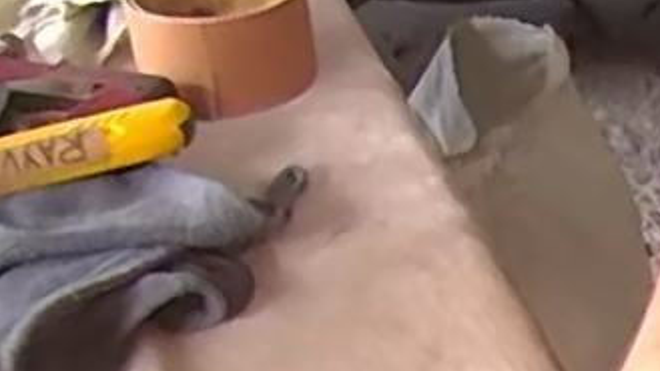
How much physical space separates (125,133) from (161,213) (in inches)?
1.92

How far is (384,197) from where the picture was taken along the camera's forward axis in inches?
18.83

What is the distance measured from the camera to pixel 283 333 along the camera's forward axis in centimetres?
41.2

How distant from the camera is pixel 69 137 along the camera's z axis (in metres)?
0.462

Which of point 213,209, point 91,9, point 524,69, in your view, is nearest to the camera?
point 213,209

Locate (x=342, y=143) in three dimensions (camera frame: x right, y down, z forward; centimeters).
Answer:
(0.6, -1.9, 51.8)

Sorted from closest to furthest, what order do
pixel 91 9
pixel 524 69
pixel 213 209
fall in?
pixel 213 209, pixel 91 9, pixel 524 69

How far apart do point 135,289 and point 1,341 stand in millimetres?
45

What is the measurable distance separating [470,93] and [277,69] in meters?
0.391

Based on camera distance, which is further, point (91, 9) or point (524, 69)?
point (524, 69)

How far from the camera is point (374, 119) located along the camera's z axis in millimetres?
538

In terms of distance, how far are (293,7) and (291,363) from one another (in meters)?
0.217

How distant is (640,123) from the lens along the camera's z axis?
2.182 m

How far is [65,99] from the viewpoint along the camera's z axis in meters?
0.576

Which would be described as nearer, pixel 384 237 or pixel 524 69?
pixel 384 237

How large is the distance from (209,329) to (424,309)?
0.251 feet

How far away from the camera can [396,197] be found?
1.561 feet

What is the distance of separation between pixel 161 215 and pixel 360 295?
0.078m

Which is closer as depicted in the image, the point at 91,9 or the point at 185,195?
the point at 185,195

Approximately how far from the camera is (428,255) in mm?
440

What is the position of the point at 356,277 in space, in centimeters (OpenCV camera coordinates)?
(1.0, 3.5, 43.3)

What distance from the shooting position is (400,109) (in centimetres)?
55.5

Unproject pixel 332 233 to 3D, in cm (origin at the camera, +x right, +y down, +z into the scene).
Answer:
(0.1, 1.9, 46.0)
